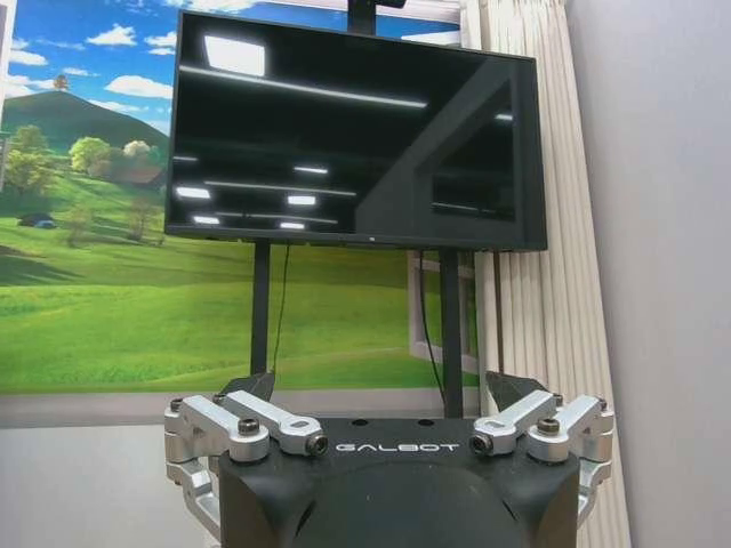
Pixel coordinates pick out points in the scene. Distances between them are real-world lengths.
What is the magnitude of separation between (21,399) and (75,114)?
79.4 centimetres

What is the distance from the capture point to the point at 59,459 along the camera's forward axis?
113.3 centimetres

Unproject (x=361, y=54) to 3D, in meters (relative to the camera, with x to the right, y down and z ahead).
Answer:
(0.004, -0.579, 1.153)

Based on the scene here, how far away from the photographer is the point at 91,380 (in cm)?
117.2

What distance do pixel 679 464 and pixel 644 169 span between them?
2.448ft

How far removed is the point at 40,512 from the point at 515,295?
1346mm

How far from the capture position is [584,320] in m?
1.26

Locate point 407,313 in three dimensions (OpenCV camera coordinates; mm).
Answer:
(140, 105, 1328)

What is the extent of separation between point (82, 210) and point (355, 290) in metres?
0.79

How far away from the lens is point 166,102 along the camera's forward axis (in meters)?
1.31

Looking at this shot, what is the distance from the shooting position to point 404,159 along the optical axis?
1.14 m

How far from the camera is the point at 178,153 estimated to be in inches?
40.28

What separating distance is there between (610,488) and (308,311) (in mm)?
927

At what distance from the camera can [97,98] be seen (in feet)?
4.24

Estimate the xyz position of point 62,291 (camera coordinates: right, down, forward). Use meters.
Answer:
(-0.799, 0.037, 1.195)

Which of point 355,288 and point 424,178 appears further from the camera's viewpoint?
point 355,288

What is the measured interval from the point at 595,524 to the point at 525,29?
1452 millimetres

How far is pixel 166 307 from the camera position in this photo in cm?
122.9

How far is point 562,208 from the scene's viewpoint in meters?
1.31

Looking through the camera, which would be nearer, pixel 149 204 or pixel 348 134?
pixel 348 134

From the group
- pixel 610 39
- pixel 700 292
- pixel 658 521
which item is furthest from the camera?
pixel 610 39

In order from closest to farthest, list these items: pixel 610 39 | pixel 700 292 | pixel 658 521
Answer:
pixel 700 292 < pixel 658 521 < pixel 610 39

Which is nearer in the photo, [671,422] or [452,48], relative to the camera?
[671,422]
